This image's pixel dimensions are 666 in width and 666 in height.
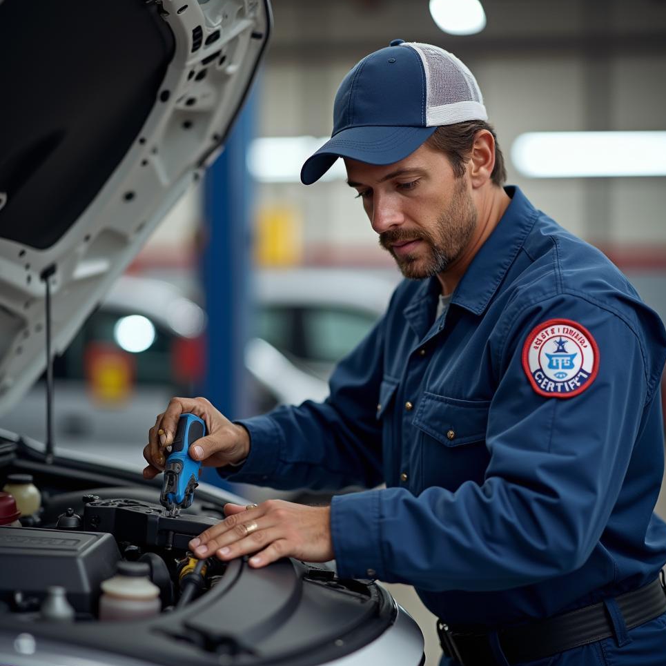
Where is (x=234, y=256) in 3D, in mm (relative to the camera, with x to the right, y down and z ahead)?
(-458, -358, 4121)

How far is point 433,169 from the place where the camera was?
4.83 ft

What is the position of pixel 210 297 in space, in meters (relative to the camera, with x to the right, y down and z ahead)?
(-0.58, -0.17, 4.15)

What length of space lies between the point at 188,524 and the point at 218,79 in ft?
3.13

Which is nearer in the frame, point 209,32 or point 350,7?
point 209,32

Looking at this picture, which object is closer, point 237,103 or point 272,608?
point 272,608

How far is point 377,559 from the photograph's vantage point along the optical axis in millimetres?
1232

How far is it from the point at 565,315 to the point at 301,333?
4.53 meters

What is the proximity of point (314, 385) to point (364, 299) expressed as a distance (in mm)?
919

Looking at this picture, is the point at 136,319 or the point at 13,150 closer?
the point at 13,150

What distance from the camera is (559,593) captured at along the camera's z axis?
54.4 inches

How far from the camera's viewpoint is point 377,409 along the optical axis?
184 centimetres

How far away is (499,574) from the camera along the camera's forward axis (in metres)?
1.20

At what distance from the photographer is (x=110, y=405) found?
4876 mm

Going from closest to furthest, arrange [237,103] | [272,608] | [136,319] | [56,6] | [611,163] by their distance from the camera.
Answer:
[272,608] < [56,6] < [237,103] < [136,319] < [611,163]

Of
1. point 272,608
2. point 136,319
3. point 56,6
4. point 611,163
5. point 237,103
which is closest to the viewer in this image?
point 272,608

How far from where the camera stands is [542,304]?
1.31m

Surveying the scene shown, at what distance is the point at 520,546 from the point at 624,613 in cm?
36

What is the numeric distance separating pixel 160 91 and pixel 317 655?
44.6 inches

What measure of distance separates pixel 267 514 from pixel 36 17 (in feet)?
2.86

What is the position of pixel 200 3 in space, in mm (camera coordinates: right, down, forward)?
(-247, -614, 1641)

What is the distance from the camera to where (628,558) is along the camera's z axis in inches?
55.7

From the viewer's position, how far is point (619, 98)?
954cm
